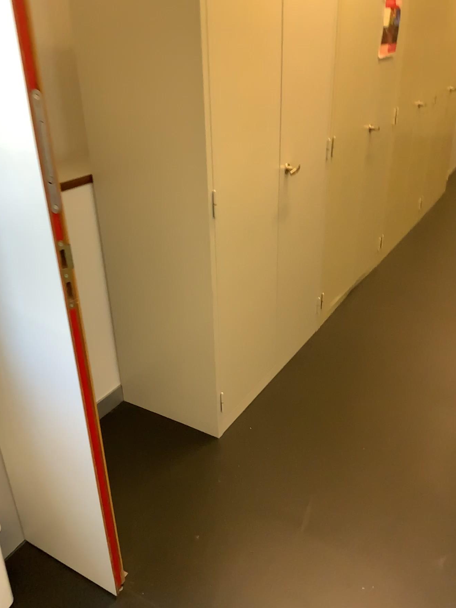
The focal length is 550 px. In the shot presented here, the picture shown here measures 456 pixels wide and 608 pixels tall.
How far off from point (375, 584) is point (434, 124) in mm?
3812

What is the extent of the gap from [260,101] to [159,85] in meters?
0.40

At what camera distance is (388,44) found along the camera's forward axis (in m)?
2.98

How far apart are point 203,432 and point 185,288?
2.06ft

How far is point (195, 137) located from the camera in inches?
65.4

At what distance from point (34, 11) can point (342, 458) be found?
6.50 feet

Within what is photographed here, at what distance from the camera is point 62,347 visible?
124cm

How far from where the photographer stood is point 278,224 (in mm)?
2230

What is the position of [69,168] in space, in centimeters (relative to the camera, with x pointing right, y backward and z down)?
(-63, -215, -54)

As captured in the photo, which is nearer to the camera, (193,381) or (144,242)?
(144,242)

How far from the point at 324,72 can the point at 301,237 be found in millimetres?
702

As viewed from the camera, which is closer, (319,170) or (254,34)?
(254,34)

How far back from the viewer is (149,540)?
175 cm

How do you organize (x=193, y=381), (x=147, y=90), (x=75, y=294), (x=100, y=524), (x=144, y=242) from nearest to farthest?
(x=75, y=294), (x=100, y=524), (x=147, y=90), (x=144, y=242), (x=193, y=381)

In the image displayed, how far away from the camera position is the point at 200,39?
5.03ft

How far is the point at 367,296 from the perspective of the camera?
326 cm

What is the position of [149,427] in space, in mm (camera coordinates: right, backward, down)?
(-323, -2260, 508)

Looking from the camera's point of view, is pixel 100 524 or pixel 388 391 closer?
pixel 100 524

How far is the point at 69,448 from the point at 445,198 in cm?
435

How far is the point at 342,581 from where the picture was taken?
5.28 feet

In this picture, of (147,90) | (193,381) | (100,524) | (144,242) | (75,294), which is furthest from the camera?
(193,381)

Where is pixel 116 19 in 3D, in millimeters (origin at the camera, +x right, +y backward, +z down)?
(-338, -1637, -860)

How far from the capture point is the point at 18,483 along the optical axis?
1.64m
